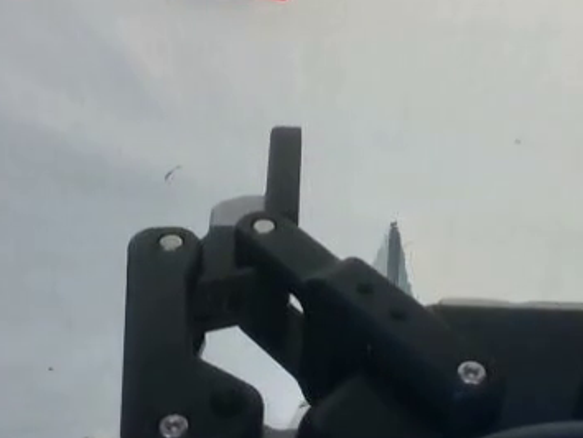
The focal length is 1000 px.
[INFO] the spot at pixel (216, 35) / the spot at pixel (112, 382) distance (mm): 317
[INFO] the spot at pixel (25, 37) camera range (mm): 588
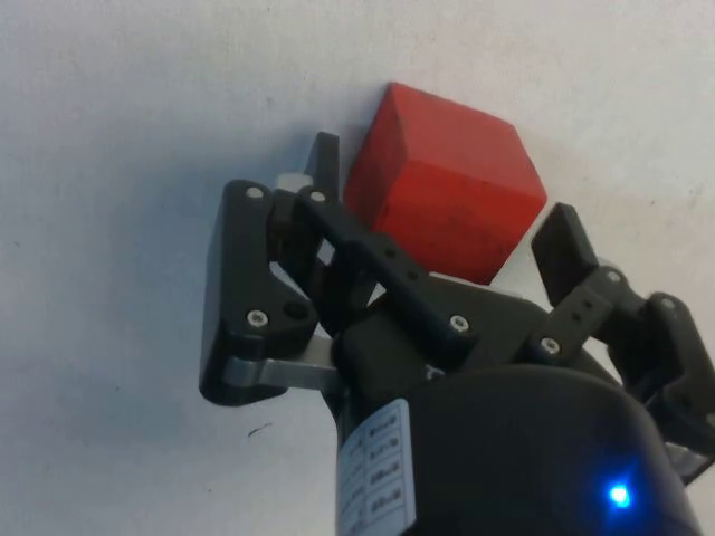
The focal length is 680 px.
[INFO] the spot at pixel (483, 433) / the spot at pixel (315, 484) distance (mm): 316
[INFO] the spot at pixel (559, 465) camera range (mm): 107
